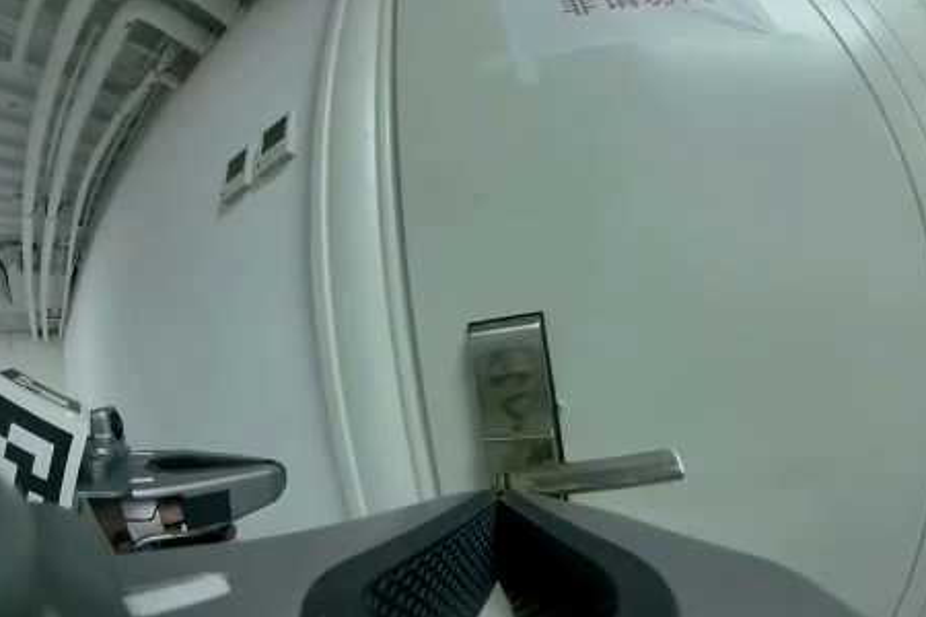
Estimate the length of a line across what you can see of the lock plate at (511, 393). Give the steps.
Physical size: about 6.8 cm
Edge pixels: (475, 405), (555, 393)
Apparent size = sqrt((555 - 475)^2 + (405 - 393)^2) = 81 px
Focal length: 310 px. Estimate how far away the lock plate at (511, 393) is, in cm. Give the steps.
Distance = focal length * physical size / apparent size = 310 * 6.8 / 81 = 26.0 cm
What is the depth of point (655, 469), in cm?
18.1
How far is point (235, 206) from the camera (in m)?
0.378
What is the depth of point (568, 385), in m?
0.249
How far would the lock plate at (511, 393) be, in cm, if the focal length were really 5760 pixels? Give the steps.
Distance = focal length * physical size / apparent size = 5760 * 6.8 / 81 = 483.6 cm
